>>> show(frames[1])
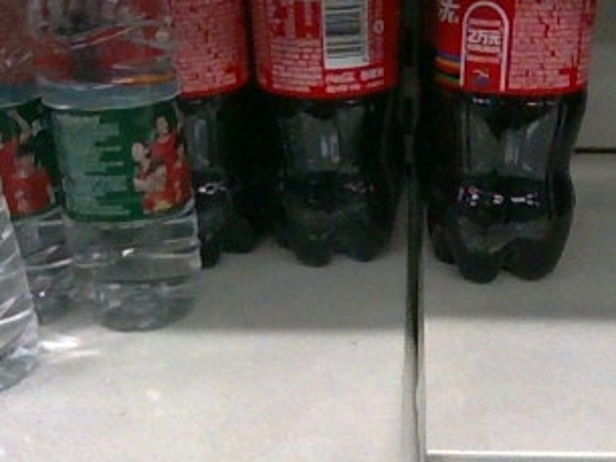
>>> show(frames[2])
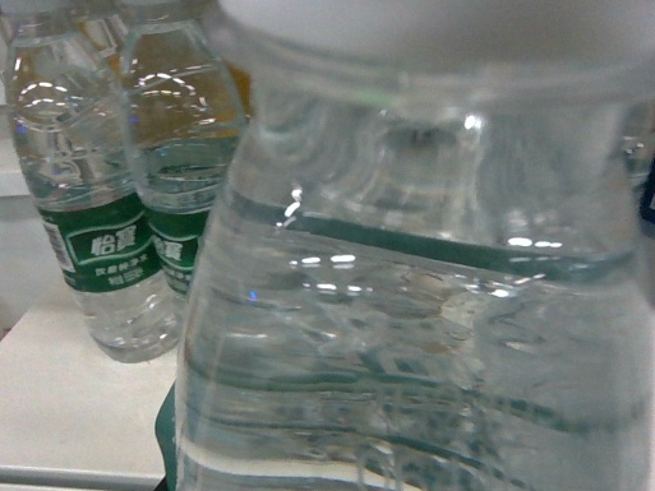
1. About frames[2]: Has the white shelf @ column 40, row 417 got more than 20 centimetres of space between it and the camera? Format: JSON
{"result": true}
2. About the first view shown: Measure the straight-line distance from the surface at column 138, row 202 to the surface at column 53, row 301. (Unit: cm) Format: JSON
{"result_cm": 8.3}
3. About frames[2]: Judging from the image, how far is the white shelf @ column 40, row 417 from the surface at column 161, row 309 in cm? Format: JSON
{"result_cm": 9.5}
